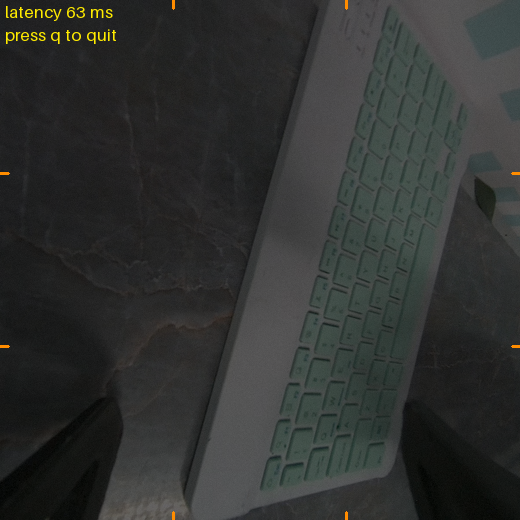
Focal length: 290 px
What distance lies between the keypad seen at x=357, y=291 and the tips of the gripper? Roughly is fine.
About 91 millimetres straight-line.
